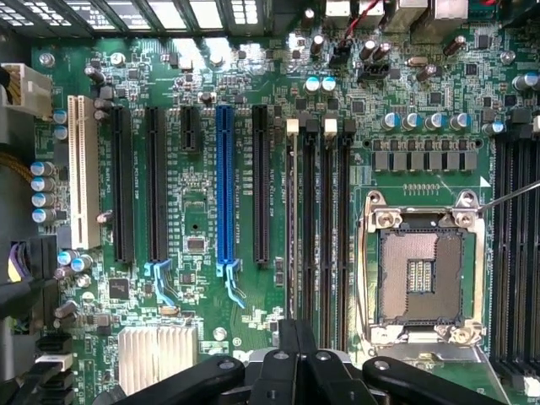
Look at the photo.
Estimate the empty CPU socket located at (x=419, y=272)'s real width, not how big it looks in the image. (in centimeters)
Probably around 4.8 centimeters.
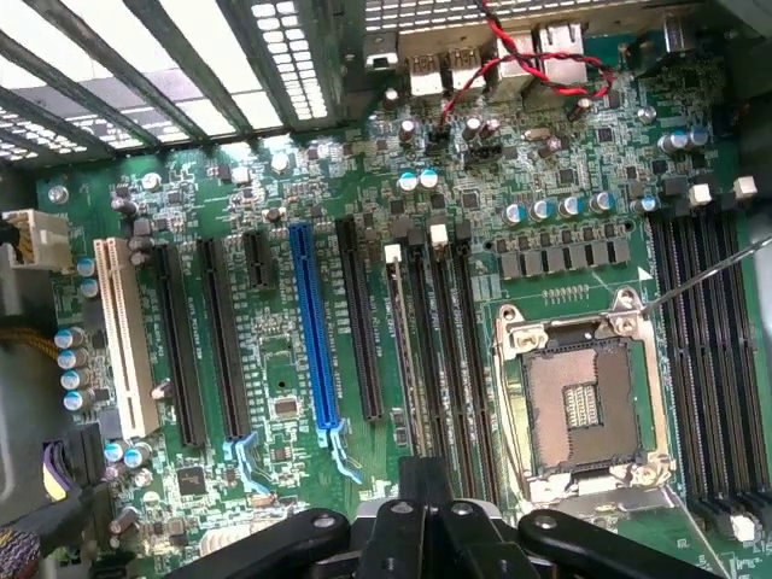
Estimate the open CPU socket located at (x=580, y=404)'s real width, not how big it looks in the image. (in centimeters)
Probably around 7.8 centimeters.
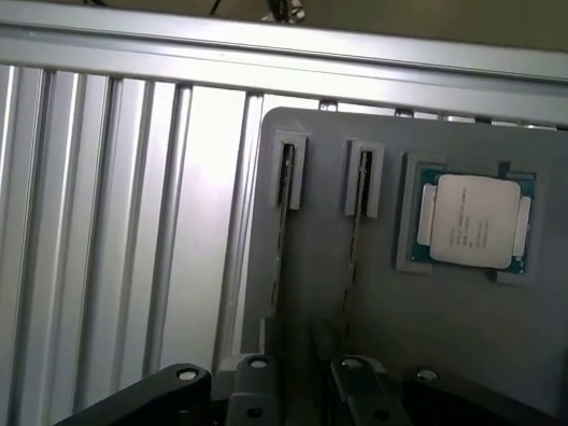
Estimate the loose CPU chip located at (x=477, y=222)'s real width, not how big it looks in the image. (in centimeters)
Probably around 5.1 centimeters.
